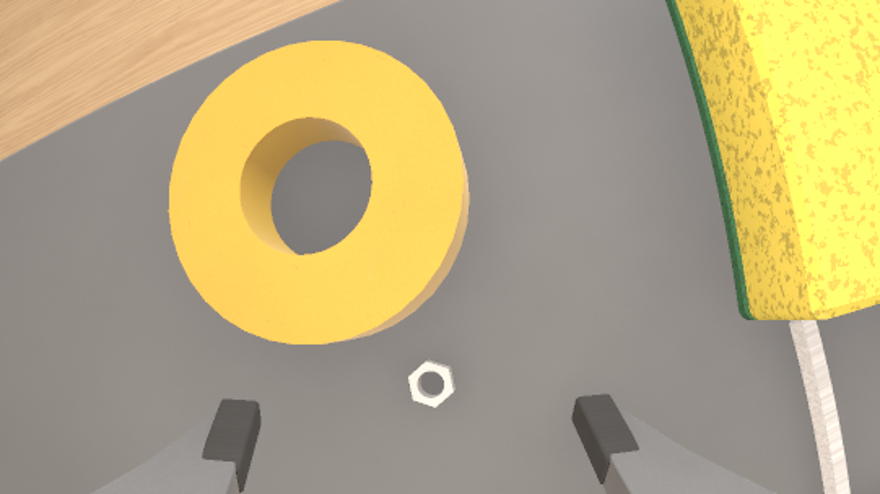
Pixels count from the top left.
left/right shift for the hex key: 0.10 metres to the right
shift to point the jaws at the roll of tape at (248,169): 0.04 metres to the left, 0.05 metres up
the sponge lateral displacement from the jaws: 0.08 metres to the right
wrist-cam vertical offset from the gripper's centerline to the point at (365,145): 0.05 metres up
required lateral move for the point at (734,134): right
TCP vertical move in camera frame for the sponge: up
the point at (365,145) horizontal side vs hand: left
